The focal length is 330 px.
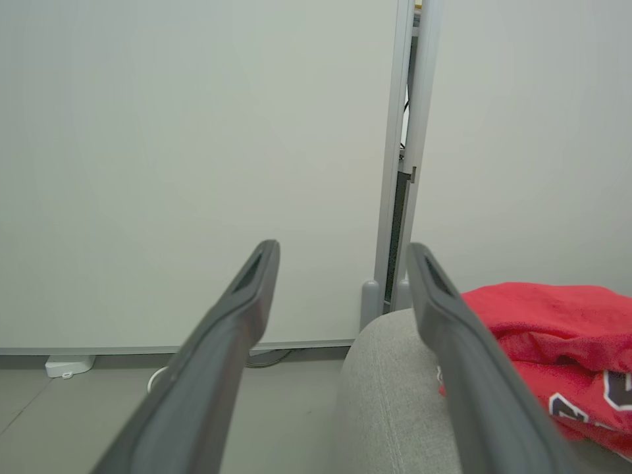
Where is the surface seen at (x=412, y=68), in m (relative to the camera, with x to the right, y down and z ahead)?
(0.179, -0.317, 0.585)

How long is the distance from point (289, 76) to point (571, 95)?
56.2cm

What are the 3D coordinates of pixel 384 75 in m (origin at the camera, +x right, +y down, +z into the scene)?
(0.124, -0.297, 0.578)

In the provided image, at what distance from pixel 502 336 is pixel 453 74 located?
517mm

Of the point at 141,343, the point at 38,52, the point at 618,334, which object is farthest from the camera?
the point at 141,343

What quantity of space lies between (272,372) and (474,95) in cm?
76.7

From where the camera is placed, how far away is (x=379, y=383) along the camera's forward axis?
1.128 ft

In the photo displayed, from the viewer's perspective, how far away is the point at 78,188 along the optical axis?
25.12 inches

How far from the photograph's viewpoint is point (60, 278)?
0.707 m

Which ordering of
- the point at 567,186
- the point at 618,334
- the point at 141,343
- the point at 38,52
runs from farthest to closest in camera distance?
the point at 141,343 > the point at 567,186 > the point at 38,52 > the point at 618,334

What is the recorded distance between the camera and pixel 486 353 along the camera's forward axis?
65 mm

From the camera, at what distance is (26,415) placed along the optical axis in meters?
0.694

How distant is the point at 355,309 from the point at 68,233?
62.2 centimetres

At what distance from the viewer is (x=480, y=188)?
2.175ft

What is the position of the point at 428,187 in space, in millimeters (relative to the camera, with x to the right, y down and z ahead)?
(235, -104, 660)

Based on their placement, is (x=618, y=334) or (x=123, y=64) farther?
(x=123, y=64)

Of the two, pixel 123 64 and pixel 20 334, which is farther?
pixel 20 334

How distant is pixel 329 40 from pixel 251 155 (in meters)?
0.247

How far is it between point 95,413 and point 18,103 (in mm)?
624

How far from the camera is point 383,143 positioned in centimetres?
62.4

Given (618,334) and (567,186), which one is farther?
(567,186)

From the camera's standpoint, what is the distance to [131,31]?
54.3 cm

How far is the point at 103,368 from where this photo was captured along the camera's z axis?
0.825 meters
